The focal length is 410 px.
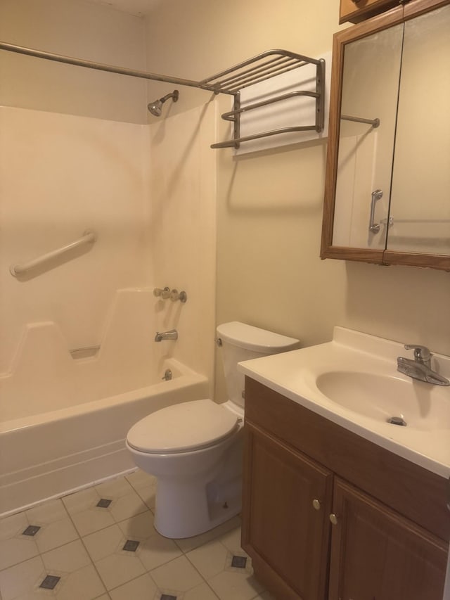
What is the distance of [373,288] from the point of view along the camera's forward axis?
1.43 metres

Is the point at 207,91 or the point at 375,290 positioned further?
the point at 207,91

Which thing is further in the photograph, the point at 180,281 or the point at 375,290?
the point at 180,281

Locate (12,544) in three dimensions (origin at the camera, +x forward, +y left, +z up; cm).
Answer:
(171, 88, -101)

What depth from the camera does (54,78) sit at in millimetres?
2361

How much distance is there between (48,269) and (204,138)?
3.94ft

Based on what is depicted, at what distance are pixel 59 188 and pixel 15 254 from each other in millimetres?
464

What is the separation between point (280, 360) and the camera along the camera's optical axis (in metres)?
1.40

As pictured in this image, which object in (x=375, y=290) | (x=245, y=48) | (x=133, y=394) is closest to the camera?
(x=375, y=290)

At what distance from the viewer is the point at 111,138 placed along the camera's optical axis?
258 centimetres

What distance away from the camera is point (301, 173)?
1.65 m

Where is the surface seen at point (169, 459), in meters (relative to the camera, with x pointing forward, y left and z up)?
(1.58, 0.21, -0.61)

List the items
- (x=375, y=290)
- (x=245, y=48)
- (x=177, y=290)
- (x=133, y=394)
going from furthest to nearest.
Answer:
(x=177, y=290) > (x=133, y=394) > (x=245, y=48) > (x=375, y=290)

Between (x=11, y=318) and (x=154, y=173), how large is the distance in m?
1.25

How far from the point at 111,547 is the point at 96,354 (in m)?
1.24

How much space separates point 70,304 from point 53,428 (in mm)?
882

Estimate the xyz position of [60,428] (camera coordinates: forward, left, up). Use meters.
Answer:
(1.94, 0.77, -0.60)

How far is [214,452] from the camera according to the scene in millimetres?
1654

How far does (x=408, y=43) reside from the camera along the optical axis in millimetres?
1212

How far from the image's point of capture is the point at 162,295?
2607 millimetres

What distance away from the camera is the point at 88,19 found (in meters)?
2.40

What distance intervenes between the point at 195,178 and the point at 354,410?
5.01 ft
